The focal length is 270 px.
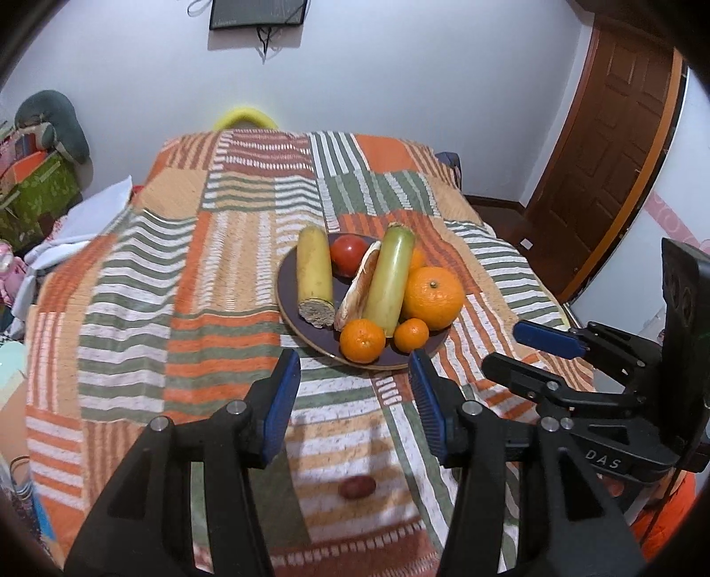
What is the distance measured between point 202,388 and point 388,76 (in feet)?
4.686

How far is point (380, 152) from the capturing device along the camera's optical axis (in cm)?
53.8

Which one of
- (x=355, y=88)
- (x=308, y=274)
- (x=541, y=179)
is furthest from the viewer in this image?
(x=541, y=179)

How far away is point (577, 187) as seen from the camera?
1387 mm

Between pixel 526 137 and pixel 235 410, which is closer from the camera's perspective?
pixel 235 410

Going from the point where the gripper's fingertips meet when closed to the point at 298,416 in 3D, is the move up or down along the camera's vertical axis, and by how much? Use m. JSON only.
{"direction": "down", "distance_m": 0.071}

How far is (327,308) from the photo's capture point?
0.239 meters

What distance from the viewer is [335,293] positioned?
0.294 meters

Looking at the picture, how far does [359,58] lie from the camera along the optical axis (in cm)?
94.1

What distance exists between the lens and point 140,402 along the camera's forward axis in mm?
161

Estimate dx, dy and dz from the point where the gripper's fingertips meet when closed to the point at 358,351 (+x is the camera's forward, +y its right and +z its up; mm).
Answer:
(79, 2, -17)

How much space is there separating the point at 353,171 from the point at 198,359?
1.367ft

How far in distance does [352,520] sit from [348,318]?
0.167 metres

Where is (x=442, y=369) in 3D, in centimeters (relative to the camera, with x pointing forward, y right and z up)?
(25.6, 8.7, -8.4)

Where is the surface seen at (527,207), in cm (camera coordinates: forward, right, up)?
(188.4, 143.3, 66.0)

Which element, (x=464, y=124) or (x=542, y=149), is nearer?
(x=464, y=124)

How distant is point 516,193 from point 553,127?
0.682 m

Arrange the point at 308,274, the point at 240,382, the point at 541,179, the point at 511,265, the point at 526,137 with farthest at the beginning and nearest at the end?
the point at 541,179
the point at 526,137
the point at 511,265
the point at 308,274
the point at 240,382

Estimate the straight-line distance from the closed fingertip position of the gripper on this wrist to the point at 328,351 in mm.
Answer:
99

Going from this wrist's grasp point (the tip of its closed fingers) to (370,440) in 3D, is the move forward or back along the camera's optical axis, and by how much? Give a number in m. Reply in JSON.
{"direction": "forward", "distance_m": 0.064}

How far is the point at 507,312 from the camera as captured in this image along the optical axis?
0.328 metres

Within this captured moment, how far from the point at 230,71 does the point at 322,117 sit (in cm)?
51.3

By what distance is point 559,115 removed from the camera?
4.283ft

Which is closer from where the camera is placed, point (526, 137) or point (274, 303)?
point (274, 303)

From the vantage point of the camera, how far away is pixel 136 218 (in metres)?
0.277

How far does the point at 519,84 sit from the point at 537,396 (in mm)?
1932

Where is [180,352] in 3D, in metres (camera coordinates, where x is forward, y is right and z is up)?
(0.210, -0.162, -0.062)
